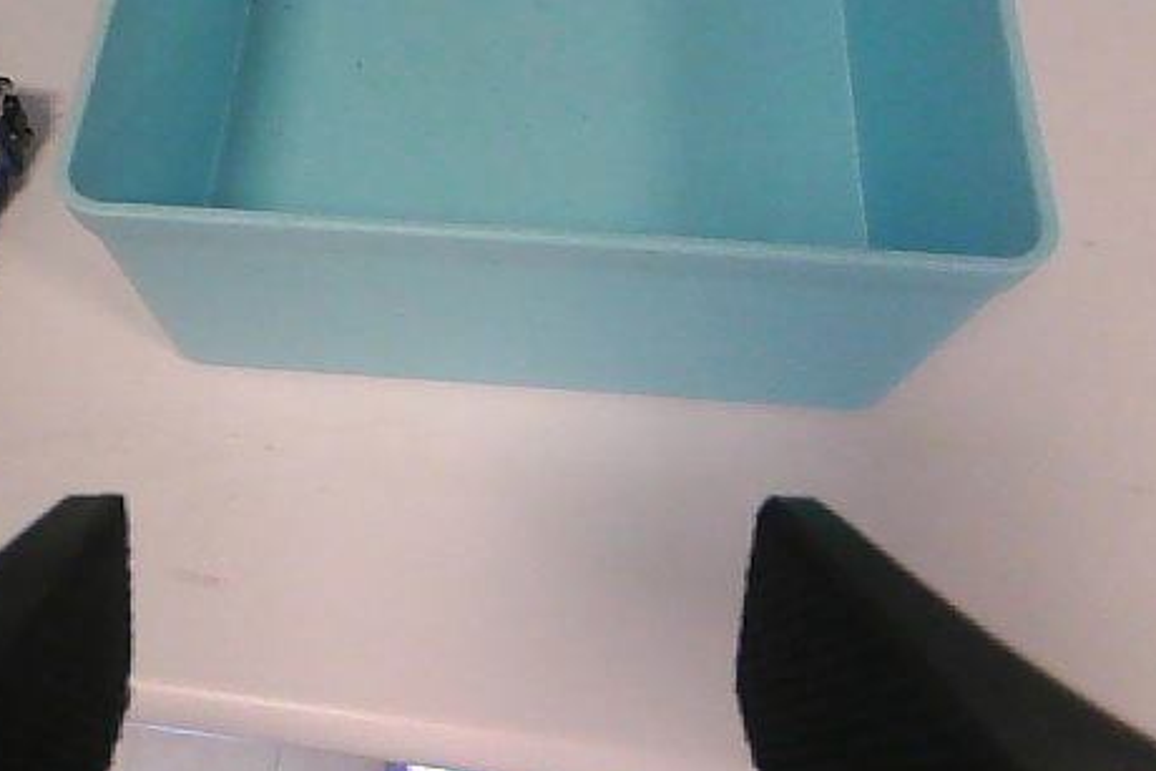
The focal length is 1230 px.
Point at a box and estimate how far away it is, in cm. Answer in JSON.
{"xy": [559, 51], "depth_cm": 44.3}
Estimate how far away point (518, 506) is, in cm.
36.8
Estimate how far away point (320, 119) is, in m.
0.430
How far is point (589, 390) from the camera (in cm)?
38.4
